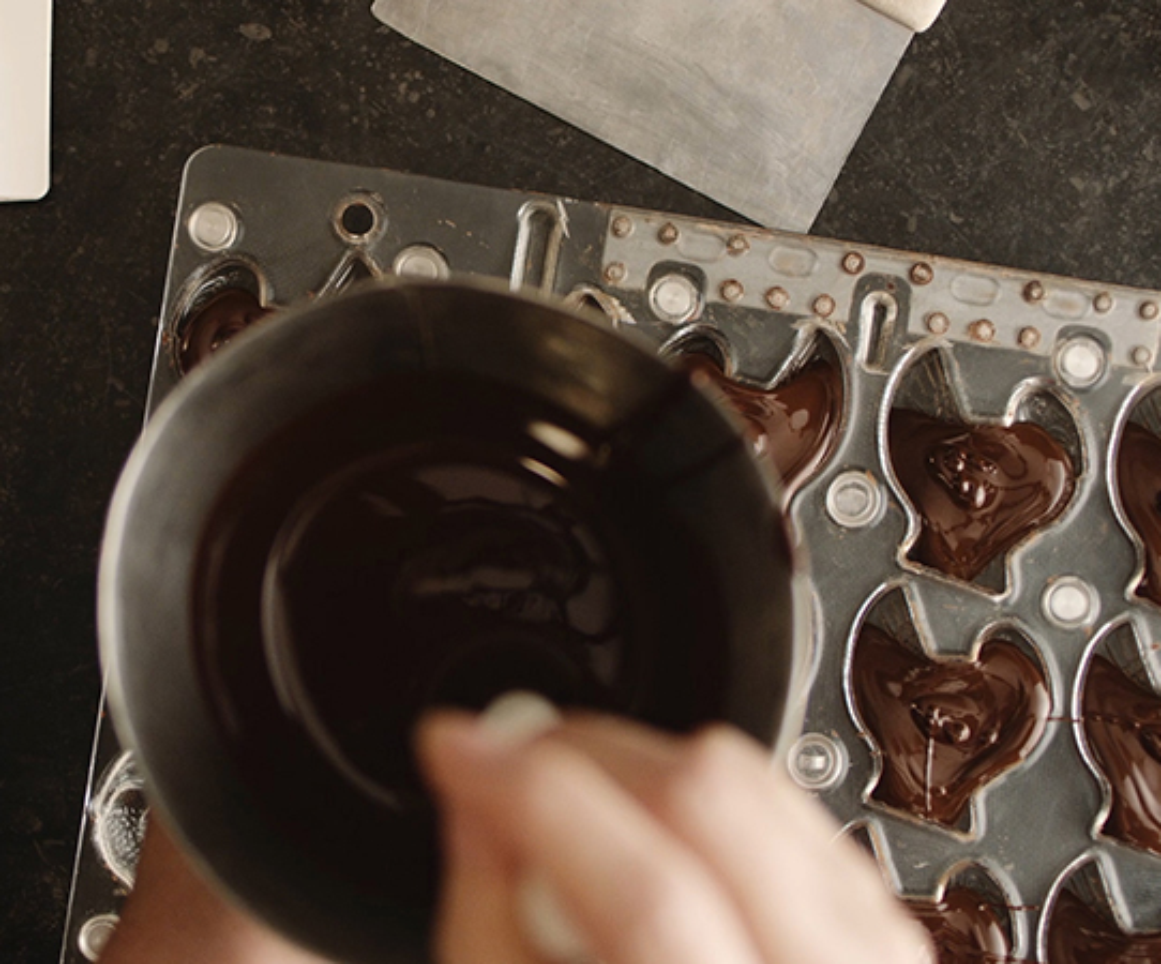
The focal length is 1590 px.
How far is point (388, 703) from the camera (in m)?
0.30
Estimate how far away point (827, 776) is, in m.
0.40
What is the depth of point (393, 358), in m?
0.30
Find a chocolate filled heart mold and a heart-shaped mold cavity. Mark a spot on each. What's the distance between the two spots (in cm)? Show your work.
Chocolate filled heart mold: at (945, 720), depth ≈ 40.6 cm
Heart-shaped mold cavity: at (977, 474), depth ≈ 40.7 cm
Gap across the image ≈ 6.4 cm
Depth gap = 40.7 - 40.6 = 0.1 cm
Straight-line distance = √(gap across the image² + depth gap²) = √(6.4² + 0.1²) = 6.4 cm
